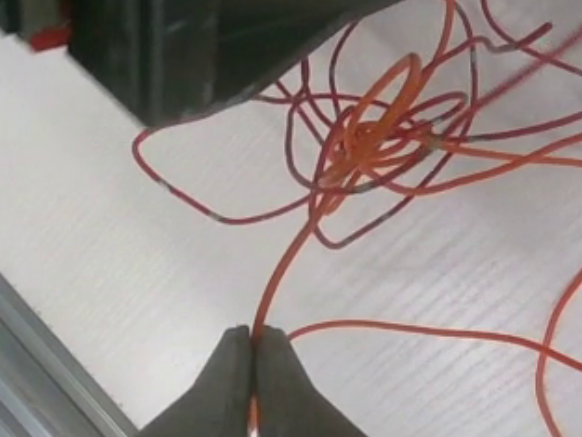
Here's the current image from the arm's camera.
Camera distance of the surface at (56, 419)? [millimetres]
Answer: About 301 mm.
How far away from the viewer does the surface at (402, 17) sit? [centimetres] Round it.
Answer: Roughly 21 cm.
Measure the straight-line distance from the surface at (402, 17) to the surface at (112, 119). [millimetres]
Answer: roughly 106 mm
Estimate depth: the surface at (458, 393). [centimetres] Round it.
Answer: Roughly 23 cm.
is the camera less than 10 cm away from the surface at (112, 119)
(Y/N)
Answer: N
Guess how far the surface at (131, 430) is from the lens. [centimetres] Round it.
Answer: Estimated at 29 cm.
